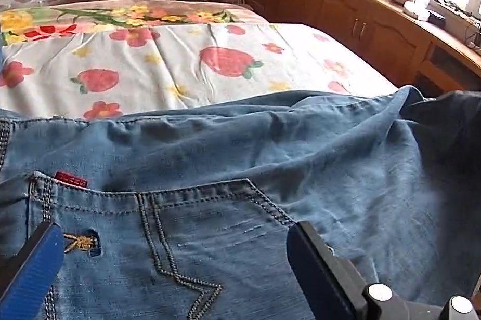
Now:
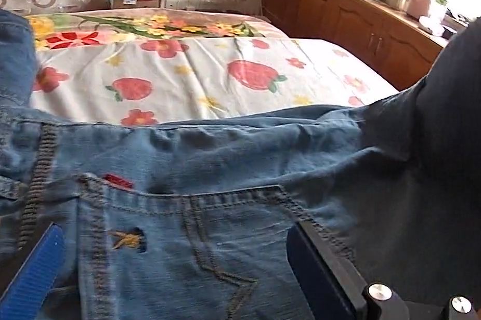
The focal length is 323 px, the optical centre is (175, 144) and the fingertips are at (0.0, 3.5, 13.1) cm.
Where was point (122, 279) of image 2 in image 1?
[73, 286]
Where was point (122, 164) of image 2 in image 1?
[75, 161]
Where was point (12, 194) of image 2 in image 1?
out of view
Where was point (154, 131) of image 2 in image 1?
[112, 124]
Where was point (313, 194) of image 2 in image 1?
[287, 188]
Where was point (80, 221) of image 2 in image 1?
[28, 224]
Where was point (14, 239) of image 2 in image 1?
out of view
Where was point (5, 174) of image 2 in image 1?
out of view
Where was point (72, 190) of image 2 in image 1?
[21, 190]
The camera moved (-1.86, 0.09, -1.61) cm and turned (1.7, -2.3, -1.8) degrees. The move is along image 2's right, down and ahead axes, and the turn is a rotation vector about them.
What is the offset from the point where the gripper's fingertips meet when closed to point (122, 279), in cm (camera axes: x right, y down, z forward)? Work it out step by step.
Same point in image 1: (73, 286)
Lens distortion: too large to triangulate
Depth by eye: about 15.4 cm
Right of the camera: about -2.7 cm
Down from the camera: about 7.0 cm
From the fingertips = (right, down, depth) - fingertips = (-2.7, 7.0, 15.4) - (0.0, 3.5, 13.1) = (-2.7, 3.5, 2.3) cm
Would closing now pinch that exact spot? no
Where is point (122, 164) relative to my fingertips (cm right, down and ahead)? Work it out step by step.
Same point in image 1: (75, 161)
Lens distortion: too large to triangulate
Depth by eye: about 20.6 cm
Right of the camera = (x - centre x) * depth / focal length = (122 - 175) * 20.6 / 323 = -3.4 cm
Down from the camera = (y - centre y) * depth / focal length = (164 - 144) * 20.6 / 323 = 1.3 cm
From the fingertips = (right, down, depth) - fingertips = (-3.4, 1.3, 20.6) - (0.0, 3.5, 13.1) = (-3.4, -2.2, 7.5) cm
Would closing now pinch that exact spot? no
